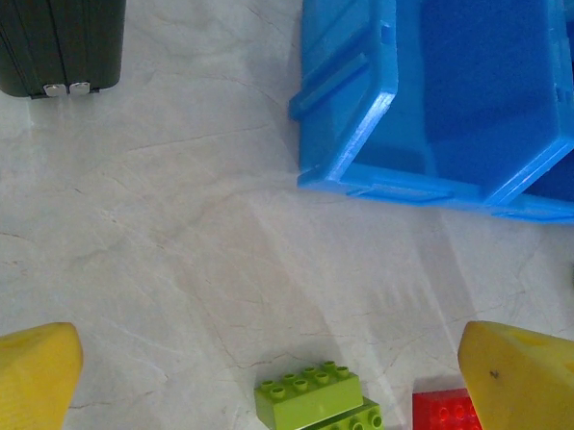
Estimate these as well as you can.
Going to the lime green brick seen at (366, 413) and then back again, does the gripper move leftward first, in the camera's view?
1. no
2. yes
1.
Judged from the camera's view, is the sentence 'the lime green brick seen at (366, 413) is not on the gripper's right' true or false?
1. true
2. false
2.
